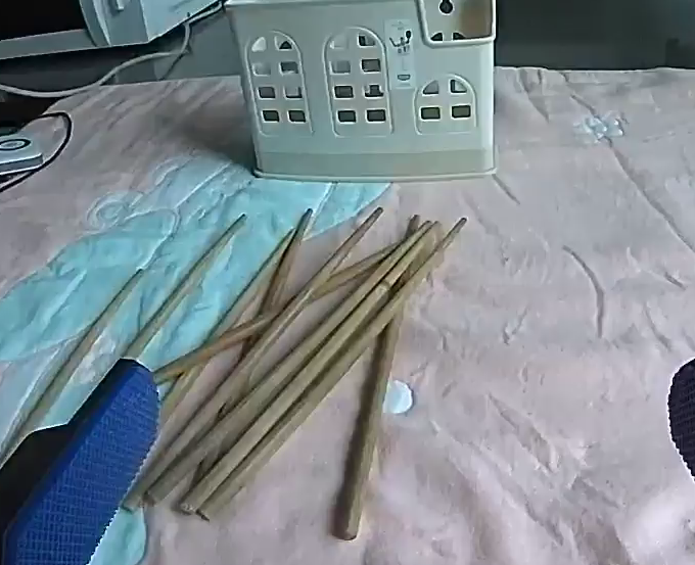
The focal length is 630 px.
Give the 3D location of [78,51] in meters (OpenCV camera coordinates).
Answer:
(-0.489, -0.391, 0.993)

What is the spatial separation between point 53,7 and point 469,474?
1026mm

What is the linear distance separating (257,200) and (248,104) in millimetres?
75

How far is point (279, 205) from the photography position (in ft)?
1.526

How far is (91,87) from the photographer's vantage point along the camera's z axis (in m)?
0.766

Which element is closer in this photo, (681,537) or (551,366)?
(681,537)

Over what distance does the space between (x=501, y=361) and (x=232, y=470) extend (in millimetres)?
144

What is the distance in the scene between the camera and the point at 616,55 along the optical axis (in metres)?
0.702

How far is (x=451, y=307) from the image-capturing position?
35.5 centimetres

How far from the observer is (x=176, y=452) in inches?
11.59

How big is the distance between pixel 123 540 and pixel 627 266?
316 mm

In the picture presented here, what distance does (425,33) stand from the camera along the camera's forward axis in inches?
15.85

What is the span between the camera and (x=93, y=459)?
8.9cm

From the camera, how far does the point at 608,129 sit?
1.659ft

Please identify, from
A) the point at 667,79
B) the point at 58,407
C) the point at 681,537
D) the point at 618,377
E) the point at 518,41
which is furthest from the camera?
the point at 518,41

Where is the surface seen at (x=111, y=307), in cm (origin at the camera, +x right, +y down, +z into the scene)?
(-15.2, 1.9, 38.8)

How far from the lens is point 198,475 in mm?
285

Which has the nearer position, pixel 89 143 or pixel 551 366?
pixel 551 366

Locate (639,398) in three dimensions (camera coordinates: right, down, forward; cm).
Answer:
(14.0, 6.1, 28.1)

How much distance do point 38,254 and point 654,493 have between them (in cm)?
43.9

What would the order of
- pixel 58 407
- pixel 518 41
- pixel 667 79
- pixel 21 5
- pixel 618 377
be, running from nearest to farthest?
pixel 618 377 → pixel 58 407 → pixel 667 79 → pixel 518 41 → pixel 21 5

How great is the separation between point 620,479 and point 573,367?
0.233 ft

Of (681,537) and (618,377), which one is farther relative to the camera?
(618,377)
